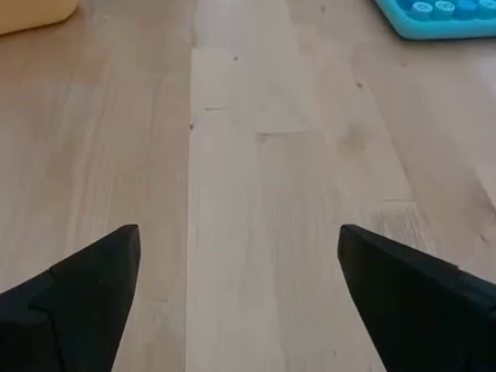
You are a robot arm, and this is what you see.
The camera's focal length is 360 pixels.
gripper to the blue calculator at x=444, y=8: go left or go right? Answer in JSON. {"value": "right"}
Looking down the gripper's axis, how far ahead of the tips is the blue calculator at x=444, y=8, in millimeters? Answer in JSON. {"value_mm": 228}
